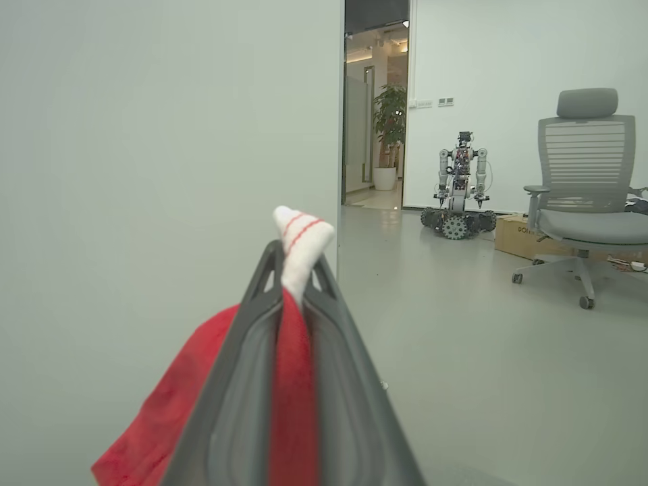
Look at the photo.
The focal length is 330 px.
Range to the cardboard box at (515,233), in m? 2.291 m
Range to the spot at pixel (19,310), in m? 0.337 m
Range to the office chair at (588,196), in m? 1.849 m
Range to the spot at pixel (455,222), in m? 2.750 m
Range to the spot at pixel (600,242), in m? 1.556 m
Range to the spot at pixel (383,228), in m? 3.108 m
